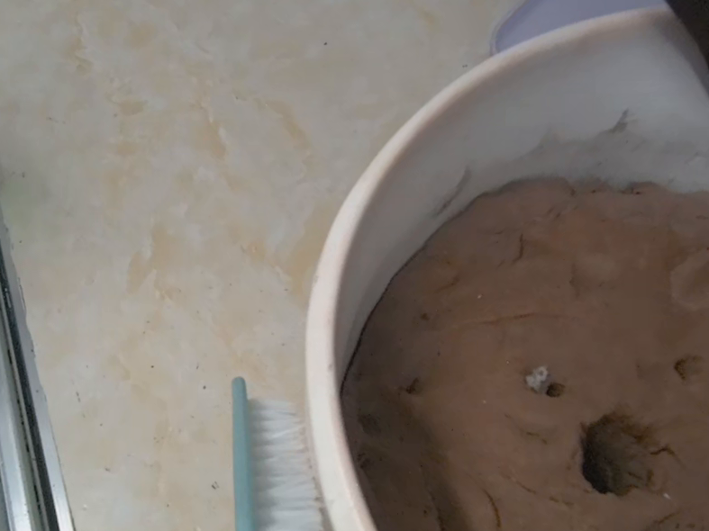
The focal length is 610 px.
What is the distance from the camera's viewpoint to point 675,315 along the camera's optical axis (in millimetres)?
207

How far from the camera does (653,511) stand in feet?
0.572

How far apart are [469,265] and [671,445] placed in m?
0.074

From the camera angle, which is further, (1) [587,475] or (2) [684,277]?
(2) [684,277]

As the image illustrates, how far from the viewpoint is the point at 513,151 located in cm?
22.1

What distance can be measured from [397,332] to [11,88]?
0.389 m

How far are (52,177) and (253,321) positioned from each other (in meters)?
0.179

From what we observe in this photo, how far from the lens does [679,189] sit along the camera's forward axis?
0.778ft

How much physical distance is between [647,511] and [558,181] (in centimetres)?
10.6

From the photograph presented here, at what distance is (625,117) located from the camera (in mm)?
227

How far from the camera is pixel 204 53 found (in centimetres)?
45.0

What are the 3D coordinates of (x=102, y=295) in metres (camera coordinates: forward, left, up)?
(0.342, 0.152, -0.017)

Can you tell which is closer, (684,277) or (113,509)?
(684,277)

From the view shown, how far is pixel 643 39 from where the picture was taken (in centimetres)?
21.3

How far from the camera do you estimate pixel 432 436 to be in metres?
0.182

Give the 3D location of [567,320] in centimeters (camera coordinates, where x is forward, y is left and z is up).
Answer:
(20.3, -6.3, -1.8)

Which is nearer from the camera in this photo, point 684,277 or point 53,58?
point 684,277
